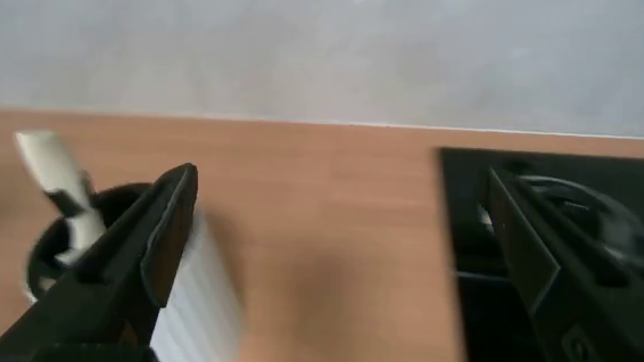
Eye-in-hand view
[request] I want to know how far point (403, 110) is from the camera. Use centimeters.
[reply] around 72.6 cm
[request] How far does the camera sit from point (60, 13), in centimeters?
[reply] around 67.2 cm
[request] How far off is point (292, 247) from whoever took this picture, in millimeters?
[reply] around 531 mm
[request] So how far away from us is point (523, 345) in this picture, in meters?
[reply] around 0.414 m
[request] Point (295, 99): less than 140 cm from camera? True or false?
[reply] true
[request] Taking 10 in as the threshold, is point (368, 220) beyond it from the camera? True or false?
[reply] true
